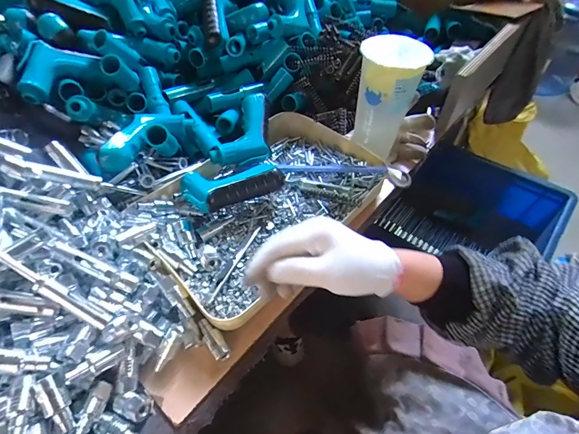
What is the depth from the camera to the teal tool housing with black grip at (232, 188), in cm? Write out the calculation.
Opposite edges: (182, 195), (284, 181)
True span across the line of sight ≈ 13.5 cm
Span in pixels = sqrt((284 - 182)^2 + (195 - 181)^2) = 103 px
Focal length ≈ 340 px
Distance = focal length * true span / span in pixels = 340 * 13.5 / 103 = 44.6 cm
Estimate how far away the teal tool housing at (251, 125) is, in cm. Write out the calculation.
Opposite edges: (248, 95), (248, 161)
True span across the line of sight ≈ 10.1 cm
Span in pixels = 161 - 95 = 66 px
Distance = focal length * true span / span in pixels = 340 * 10.1 / 66 = 52.0 cm
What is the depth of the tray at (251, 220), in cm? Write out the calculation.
Opposite edges: (184, 291), (345, 135)
True span across the line of sight ≈ 31.3 cm
Span in pixels = sqrt((345 - 184)^2 + (291 - 135)^2) = 224 px
Distance = focal length * true span / span in pixels = 340 * 31.3 / 224 = 47.5 cm
